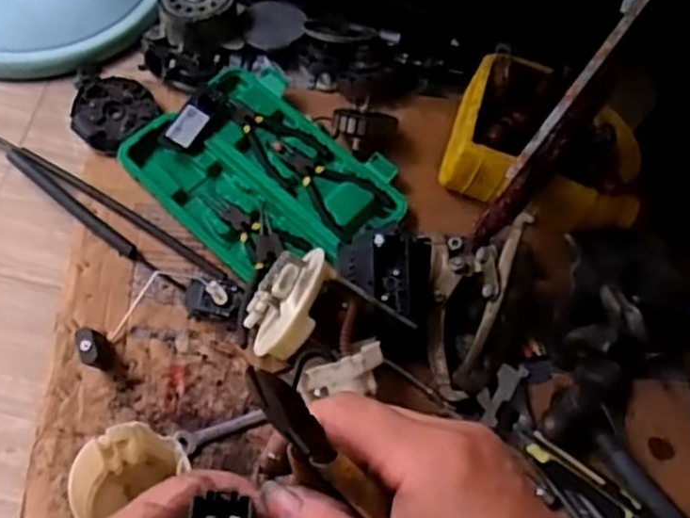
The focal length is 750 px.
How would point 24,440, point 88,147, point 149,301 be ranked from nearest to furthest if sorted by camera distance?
point 24,440, point 149,301, point 88,147

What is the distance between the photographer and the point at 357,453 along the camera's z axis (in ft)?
0.827

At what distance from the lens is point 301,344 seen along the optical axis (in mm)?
710

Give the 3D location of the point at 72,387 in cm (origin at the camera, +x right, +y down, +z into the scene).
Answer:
(-28.1, 13.3, 75.1)

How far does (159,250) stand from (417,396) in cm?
32.9

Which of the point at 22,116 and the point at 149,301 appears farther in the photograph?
the point at 22,116

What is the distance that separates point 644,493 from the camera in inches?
30.83

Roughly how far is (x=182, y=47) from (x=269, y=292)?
0.423 metres

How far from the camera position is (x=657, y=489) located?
0.788 metres

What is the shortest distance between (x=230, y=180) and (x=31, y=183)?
241mm

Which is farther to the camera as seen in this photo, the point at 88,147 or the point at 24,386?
the point at 88,147

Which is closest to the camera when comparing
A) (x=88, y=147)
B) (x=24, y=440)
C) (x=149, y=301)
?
(x=24, y=440)

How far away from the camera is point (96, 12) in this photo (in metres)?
0.979

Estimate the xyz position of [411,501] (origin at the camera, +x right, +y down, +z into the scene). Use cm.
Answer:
(2.0, 7.6, 23.8)

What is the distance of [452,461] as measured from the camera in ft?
0.785

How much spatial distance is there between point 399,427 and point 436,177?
0.714 meters

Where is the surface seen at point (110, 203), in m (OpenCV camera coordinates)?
(-0.276, -0.065, 0.857)

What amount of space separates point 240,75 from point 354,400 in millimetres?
772

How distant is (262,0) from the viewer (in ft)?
3.412

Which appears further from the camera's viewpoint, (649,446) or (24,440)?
(649,446)

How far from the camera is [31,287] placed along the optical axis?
0.813 m

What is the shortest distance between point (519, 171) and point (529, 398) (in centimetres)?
24.4

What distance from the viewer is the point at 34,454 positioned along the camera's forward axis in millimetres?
714
